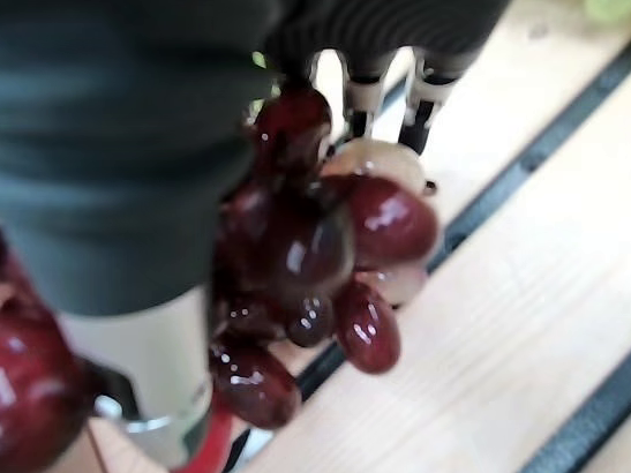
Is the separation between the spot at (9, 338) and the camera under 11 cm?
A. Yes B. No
A
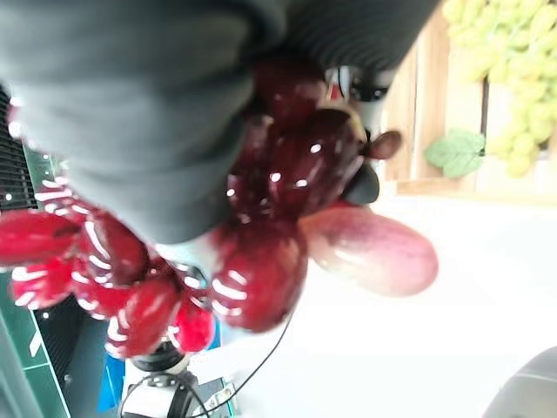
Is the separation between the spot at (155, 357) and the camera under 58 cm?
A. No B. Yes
B
